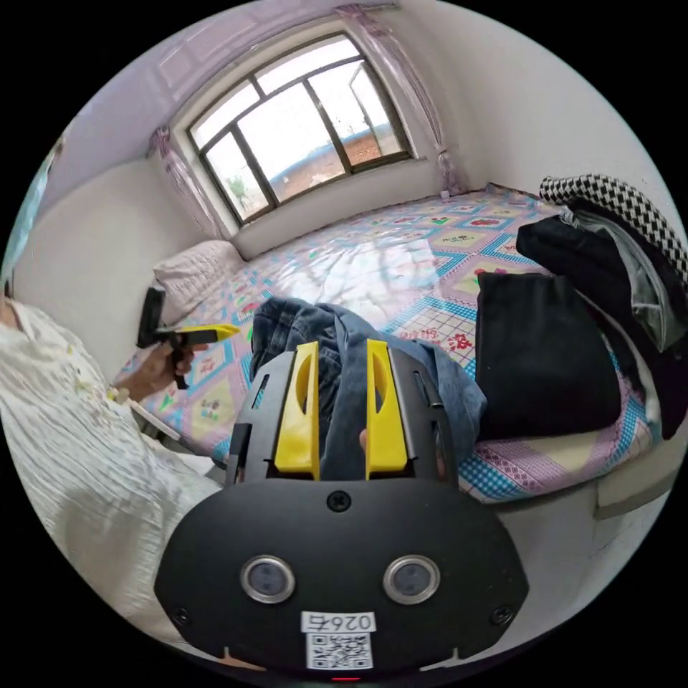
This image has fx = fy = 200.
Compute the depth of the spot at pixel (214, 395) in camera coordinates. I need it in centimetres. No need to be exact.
about 50 cm
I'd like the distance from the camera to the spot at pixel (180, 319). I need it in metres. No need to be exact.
about 1.51 m
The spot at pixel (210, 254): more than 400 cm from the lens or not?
no
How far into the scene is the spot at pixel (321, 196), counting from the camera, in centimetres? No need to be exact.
about 153 cm
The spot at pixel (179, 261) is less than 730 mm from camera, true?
no
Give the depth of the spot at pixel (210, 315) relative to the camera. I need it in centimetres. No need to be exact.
about 112 cm
